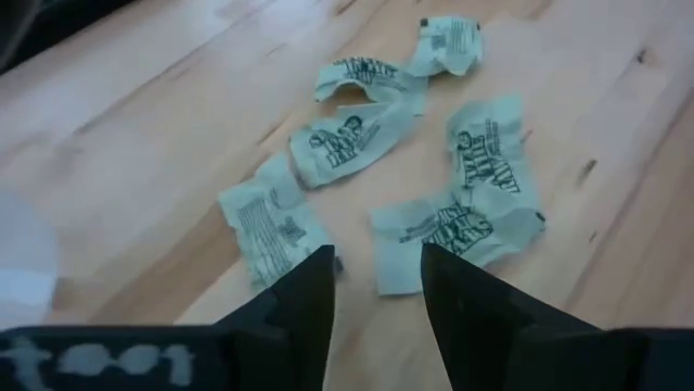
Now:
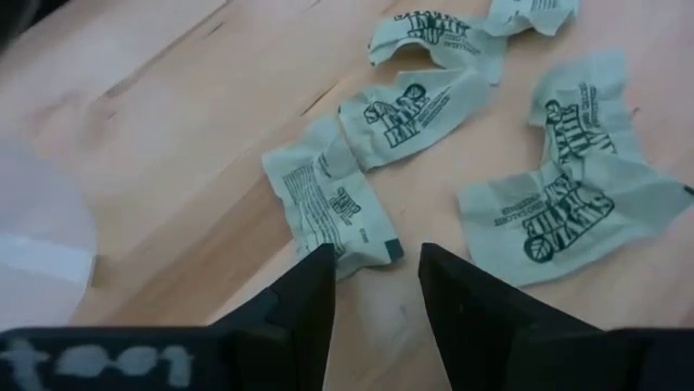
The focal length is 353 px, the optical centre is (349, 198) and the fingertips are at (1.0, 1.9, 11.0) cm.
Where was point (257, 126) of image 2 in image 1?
[215, 160]
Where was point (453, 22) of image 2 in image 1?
[383, 66]
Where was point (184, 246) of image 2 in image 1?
[143, 267]
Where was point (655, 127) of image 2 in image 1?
[543, 149]
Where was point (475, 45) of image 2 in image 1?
[402, 83]
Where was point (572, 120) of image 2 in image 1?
[479, 148]
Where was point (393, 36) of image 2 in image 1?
[332, 78]
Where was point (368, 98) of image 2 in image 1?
[313, 128]
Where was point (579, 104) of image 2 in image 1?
[485, 136]
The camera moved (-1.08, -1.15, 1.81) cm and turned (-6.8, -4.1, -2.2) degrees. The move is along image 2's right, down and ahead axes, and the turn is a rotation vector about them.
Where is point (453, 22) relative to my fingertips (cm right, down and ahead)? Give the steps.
Same point in image 1: (383, 66)
Lens distortion: small
Without the rotation = (383, 66) rotated by (6.8, 4.1, 2.2) degrees = (418, 16)
Parallax in x = 418 − 453 = -35 px
Pixels from centre = 418 − 349 = 69 px
Depth = (focal length × move right − pixels from centre × move ahead) / parallax = (353 × (-1.08) − 69 × 1.81) / (-35) = (-381.24 − 124.89) / (-35) = -506.13 / (-35) = 14.5 cm
Right of the camera = (x − centre x) × depth / focal length = (453 − 349) × 14.5 / 353 = 4.3 cm
Down from the camera = (y − centre y) × depth / focal length = (22 − 198) × 14.5 / 353 = -7.2 cm
Offset = (right, down, depth) − fingertips = (4.3, -7.2, 14.5) − (1.0, 1.9, 11.0) = (3.3, -9.1, 3.5) cm
Between the fingers? no
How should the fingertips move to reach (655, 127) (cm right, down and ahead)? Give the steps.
Same point in image 1: (543, 149)
Lens distortion: small
Without the rotation = (543, 149) rotated by (6.8, 4.1, 2.2) degrees = (585, 111)
Parallax in x = 585 − 655 = -70 px
Pixels from centre = 585 − 349 = 236 px
Depth = (focal length × move right − pixels from centre × move ahead) / parallax = (353 × (-1.08) − 236 × 1.81) / (-70) = (-381.24 − 427.16) / (-70) = -808.4 / (-70) = 11.5 cm
Right of the camera ≈ 10.1 cm
Down from the camera ≈ -2.4 cm
Offset = (right, down, depth) − fingertips = (10.1, -2.4, 11.5) − (1.0, 1.9, 11.0) = (9.1, -4.3, 0.5) cm
Between the fingers? no
